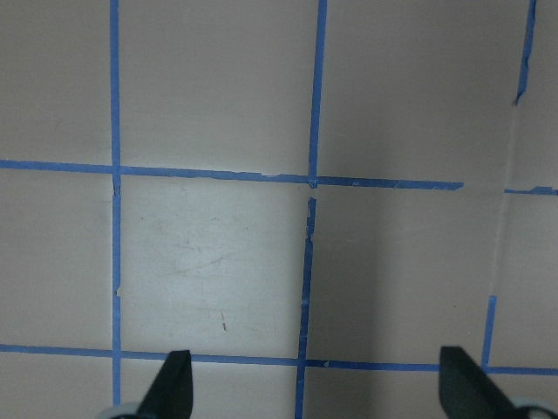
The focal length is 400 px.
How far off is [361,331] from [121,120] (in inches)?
15.74

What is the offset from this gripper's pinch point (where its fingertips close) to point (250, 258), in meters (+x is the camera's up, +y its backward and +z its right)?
(-0.003, -0.352, -0.051)

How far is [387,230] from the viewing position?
508 millimetres

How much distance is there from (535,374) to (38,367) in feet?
2.165

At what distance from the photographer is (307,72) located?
0.480 m

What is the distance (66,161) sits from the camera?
494 mm

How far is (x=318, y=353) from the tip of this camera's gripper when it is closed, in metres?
0.394

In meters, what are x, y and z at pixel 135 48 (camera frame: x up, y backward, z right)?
(0.191, -0.475, -0.172)

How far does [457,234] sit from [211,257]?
311mm

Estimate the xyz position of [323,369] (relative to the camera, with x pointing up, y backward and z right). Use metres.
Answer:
(-0.209, -0.534, 0.056)

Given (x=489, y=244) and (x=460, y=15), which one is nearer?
(x=460, y=15)

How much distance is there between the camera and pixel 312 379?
1.757ft

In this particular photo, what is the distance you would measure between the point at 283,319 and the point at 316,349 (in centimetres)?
6.0

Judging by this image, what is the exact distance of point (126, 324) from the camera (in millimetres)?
524

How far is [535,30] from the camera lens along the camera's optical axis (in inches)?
18.68

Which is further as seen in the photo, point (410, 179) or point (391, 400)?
point (391, 400)

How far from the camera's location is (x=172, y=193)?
50.0cm

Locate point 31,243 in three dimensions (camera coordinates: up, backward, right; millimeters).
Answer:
(-41, -508, -314)

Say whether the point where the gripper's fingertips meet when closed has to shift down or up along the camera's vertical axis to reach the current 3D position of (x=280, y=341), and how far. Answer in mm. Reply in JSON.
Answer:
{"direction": "down", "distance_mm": 113}

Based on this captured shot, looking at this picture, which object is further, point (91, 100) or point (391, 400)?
point (391, 400)

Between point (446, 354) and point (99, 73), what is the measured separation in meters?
0.485

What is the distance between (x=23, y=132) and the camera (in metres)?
0.488

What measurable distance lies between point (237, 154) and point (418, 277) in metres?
0.276

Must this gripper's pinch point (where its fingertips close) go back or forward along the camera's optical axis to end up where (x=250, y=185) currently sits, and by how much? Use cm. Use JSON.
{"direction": "forward", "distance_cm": 33.9}

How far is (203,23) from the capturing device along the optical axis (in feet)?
1.547
